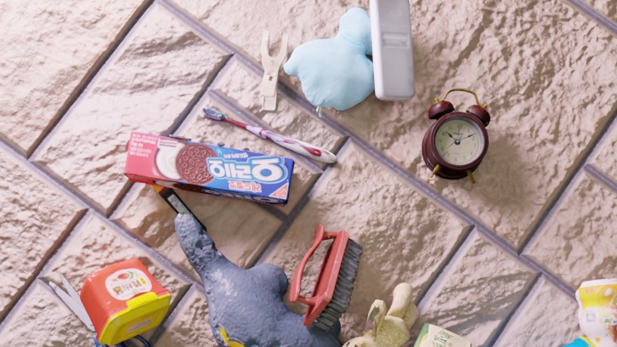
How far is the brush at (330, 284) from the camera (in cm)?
95.7
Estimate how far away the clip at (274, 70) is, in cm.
101.8
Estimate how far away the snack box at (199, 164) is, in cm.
98.6
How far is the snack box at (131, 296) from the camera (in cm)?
95.9
